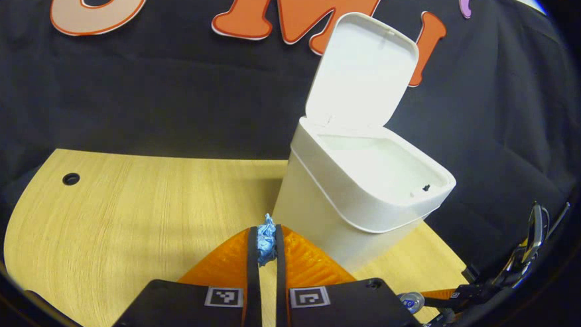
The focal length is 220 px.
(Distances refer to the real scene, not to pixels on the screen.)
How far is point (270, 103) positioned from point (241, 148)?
14.5 centimetres

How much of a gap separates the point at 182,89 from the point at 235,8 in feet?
0.678

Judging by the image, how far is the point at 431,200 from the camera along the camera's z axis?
202 mm

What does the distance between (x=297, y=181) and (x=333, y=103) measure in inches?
5.58

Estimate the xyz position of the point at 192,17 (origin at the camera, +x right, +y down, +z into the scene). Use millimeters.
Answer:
(-161, -279, 251)

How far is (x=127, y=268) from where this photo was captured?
21.9 cm

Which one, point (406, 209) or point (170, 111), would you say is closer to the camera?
point (406, 209)

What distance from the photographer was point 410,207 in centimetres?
18.0

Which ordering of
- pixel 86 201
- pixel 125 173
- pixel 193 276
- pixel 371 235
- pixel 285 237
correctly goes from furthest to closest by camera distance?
pixel 125 173 → pixel 86 201 → pixel 371 235 → pixel 285 237 → pixel 193 276

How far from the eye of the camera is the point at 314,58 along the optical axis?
394 millimetres

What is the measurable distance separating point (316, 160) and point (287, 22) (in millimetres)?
310

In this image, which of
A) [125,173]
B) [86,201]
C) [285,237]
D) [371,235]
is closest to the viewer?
[285,237]

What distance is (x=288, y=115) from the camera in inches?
19.21

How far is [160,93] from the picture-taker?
333 mm

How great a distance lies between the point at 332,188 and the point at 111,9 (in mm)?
455

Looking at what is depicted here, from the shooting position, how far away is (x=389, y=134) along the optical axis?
360 millimetres

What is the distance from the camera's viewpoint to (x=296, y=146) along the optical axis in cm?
28.2

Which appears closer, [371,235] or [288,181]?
[371,235]

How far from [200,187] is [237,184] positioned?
8.8 cm

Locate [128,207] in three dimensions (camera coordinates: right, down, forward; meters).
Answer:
(-0.304, 0.110, 0.315)

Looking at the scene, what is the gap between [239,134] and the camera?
483 millimetres

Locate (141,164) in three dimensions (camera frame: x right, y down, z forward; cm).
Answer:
(-35.1, 1.4, 41.7)

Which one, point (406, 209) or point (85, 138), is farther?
point (85, 138)
